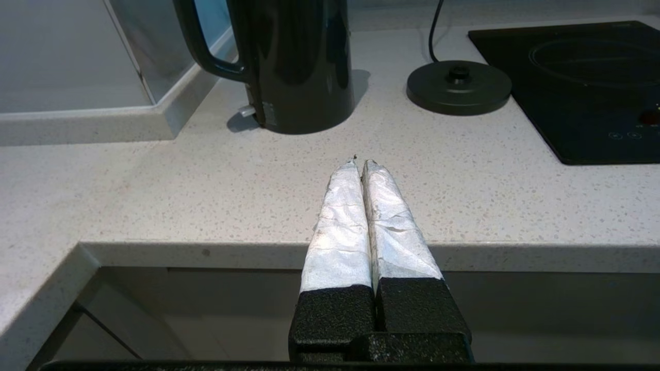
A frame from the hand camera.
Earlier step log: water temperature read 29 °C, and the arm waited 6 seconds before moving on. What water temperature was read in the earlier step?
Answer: 29 °C
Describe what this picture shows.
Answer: A gripper with silvery-wrapped fingers points toward a pale speckled counter with a dark kettle, a round black base with a cord, and a black cooktop.
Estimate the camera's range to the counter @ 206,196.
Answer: 35.7 centimetres.
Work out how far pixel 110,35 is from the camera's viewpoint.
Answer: 37.4 centimetres.
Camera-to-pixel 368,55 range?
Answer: 61.3 centimetres.
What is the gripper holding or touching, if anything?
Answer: Nothing; its fingers are empty
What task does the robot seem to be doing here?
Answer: It seems to be about to handle the dark kettle, perhaps to put it on its base.
